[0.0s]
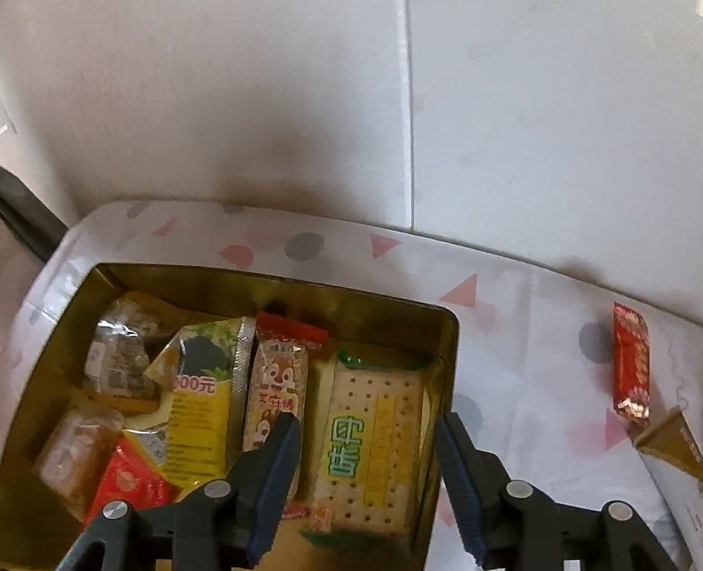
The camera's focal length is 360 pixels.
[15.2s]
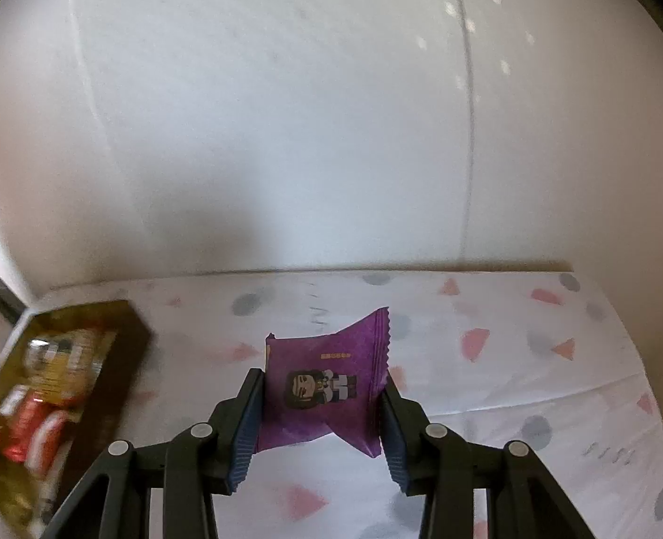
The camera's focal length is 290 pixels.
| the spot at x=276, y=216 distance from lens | 321 mm |
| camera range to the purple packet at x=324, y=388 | 99 mm |
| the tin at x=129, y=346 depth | 216 mm |
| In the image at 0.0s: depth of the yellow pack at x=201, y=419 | 169 mm |
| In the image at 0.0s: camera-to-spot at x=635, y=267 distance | 202 mm |
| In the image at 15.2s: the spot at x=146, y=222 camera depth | 344 mm |
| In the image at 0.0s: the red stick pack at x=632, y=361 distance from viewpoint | 163 mm |
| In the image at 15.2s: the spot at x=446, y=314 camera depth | 254 mm |
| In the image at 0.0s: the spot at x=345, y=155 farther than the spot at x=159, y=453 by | 92 mm |
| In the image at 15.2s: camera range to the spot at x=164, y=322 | 294 mm |
